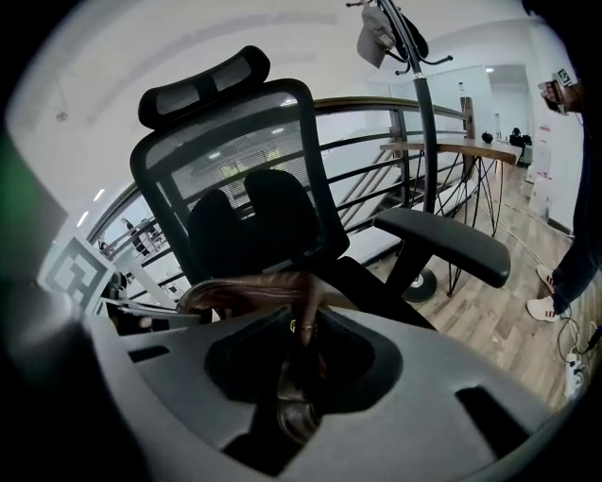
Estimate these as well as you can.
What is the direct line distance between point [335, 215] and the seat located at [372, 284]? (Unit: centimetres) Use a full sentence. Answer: The estimated distance from the seat located at [372, 284] to point [335, 215] is 21.1cm.
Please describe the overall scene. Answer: A black mesh-backed office chair with a headrest occupies the centre of a bright, white-walled interior, with a brown leather-like item in front of it. Behind it are a railing, a coat stand holding headwear and a wooden-topped table with thin dark legs. A person wearing dark trousers and light-coloured shoes stands on the wood-look floor at the right.
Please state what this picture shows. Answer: The picture shows a black office chair with a mesh back beside a railing in a bright indoor space, seen through a wide-angle lens.
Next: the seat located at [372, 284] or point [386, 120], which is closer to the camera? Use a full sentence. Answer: Measured from the camera, the closer of the seat located at [372, 284] and point [386, 120] is the seat located at [372, 284].
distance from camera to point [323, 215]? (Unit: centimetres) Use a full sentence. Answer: The z-distance from the camera to point [323, 215] is 35.9cm.
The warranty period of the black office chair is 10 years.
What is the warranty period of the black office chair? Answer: The warranty period of the black office chair is 10 years.
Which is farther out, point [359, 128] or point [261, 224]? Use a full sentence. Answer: In this photo, of point [359, 128] and point [261, 224], the more distant one is point [359, 128].
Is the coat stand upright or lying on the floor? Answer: The coat stand is upright.
